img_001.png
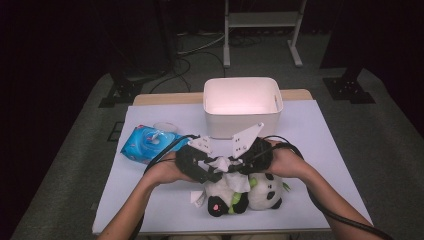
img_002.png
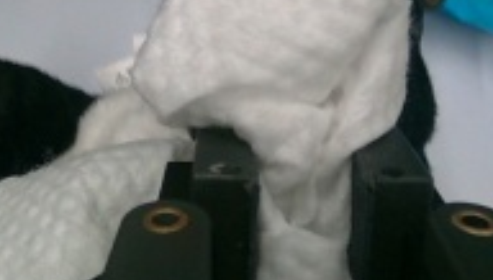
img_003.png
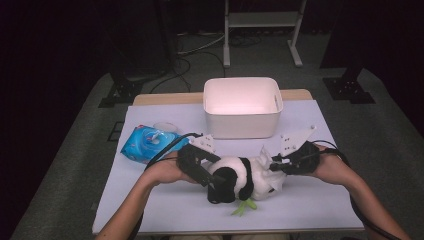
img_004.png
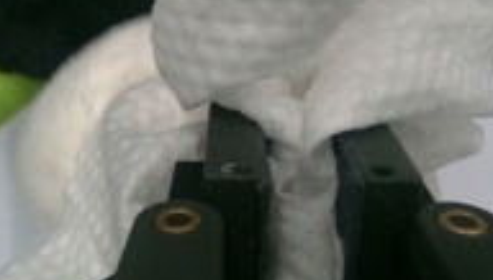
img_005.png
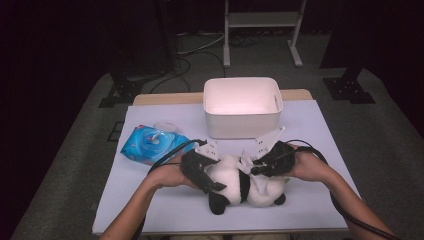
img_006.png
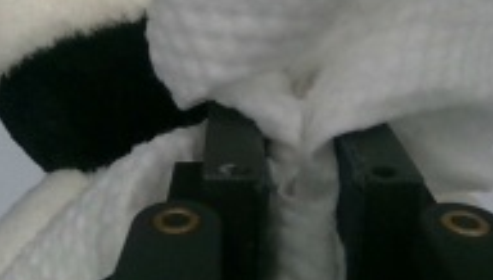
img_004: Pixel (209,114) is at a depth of 9 cm.
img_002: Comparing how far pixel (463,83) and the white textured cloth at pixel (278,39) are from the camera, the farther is pixel (463,83).
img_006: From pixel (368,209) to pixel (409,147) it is 3 cm.
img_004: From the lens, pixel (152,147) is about 10 cm away.
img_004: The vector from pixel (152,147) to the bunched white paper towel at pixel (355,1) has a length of 4 cm.
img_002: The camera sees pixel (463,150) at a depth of 28 cm.
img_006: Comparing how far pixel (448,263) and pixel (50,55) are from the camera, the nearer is pixel (448,263).
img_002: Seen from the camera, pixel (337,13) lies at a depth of 9 cm.
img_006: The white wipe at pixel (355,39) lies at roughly 9 cm from the camera.
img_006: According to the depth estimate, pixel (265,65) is 9 cm from the camera.
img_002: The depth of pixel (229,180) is 8 cm.
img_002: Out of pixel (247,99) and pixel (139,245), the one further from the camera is pixel (247,99).
